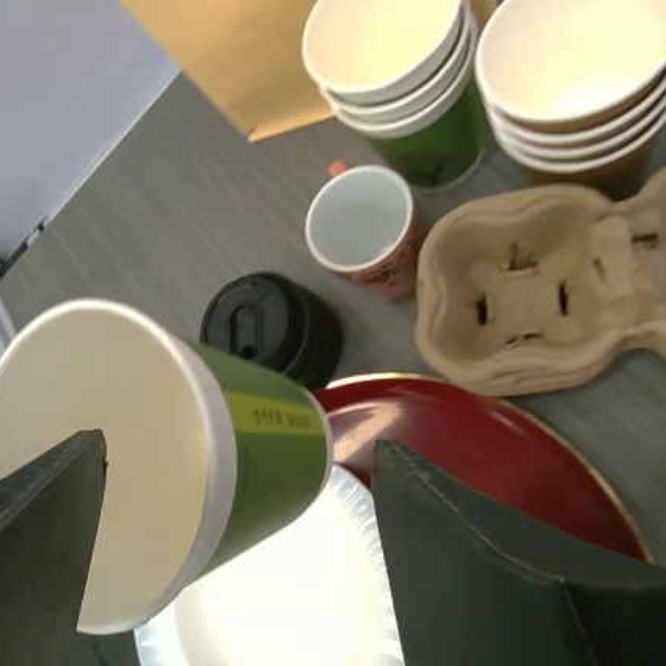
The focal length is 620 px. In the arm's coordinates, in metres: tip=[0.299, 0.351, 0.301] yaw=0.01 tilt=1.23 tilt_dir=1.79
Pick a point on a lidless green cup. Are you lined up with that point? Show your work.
Lidless green cup: at (219, 446)
Spot straight below the gripper: (235, 450)
Error right in the image: about -0.002 m
Error up in the image: about 0.000 m
Image right, in the arm's axes = (cos(yaw), sin(yaw)) = (cos(0.01), sin(0.01)) = (1.000, 0.010)
Image up, in the arm's axes = (-sin(yaw), cos(yaw)) = (-0.010, 1.000)
Move = error right * image right + error up * image up = -0.002 * (1.000, 0.010) + 0.000 * (-0.010, 1.000) = (-0.002, 0.000) m
Target = tip + move = (0.299, 0.351) + (-0.002, 0.000) = (0.297, 0.351) m
Length of the move = sqrt((-0.002)^2 + 0.000^2) = 0.002 m
Lined up (within 0.02 m)? 0.002 < 0.02, so yes
